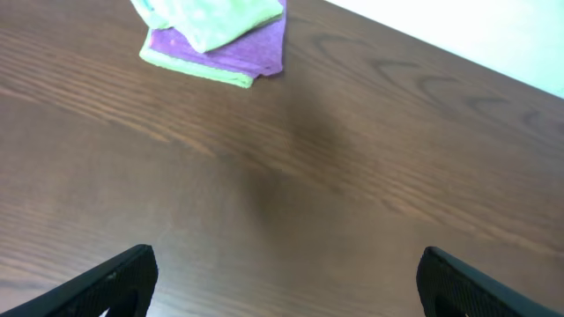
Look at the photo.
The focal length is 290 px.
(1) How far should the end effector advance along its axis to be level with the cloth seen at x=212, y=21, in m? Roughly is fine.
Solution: 0.30
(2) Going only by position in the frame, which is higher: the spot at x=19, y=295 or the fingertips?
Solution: the fingertips
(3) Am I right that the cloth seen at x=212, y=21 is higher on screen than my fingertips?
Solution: yes
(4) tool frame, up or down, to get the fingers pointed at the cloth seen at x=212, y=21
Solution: up
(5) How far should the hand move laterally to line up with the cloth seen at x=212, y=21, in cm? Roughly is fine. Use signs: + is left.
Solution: 8
